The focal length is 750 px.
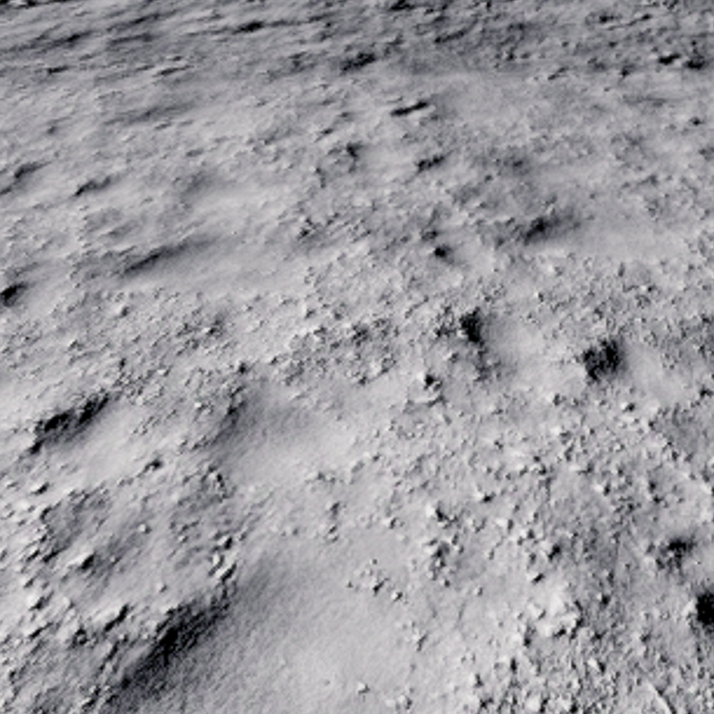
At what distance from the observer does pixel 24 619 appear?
4.01 metres

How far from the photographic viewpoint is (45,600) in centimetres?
411

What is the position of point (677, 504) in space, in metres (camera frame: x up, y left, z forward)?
(-0.89, -1.99, 4.95)

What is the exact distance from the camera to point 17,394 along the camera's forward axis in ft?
17.9

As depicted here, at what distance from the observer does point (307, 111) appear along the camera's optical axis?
1074 cm

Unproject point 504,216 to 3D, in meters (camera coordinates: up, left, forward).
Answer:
(1.61, -1.64, 8.36)

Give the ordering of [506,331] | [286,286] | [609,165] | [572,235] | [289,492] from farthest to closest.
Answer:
[609,165]
[572,235]
[286,286]
[506,331]
[289,492]

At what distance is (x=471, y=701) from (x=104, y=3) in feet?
51.2

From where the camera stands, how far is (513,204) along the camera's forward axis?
8.62 meters

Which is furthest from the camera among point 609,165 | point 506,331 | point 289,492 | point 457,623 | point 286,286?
point 609,165

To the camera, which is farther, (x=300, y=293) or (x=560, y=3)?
(x=560, y=3)

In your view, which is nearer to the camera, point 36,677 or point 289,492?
point 36,677

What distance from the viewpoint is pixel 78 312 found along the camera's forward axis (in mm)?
6373

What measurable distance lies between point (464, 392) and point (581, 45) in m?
11.5

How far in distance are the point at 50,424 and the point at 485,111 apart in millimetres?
8409

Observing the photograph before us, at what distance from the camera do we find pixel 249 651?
3934 mm

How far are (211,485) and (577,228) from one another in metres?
5.28

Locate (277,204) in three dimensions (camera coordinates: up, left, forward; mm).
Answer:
(1734, 907, 8228)

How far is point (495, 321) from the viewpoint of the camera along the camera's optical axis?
655 centimetres

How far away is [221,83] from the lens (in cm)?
1165

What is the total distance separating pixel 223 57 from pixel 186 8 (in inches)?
132

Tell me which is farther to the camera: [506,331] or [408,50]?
[408,50]

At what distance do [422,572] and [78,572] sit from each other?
1.91m
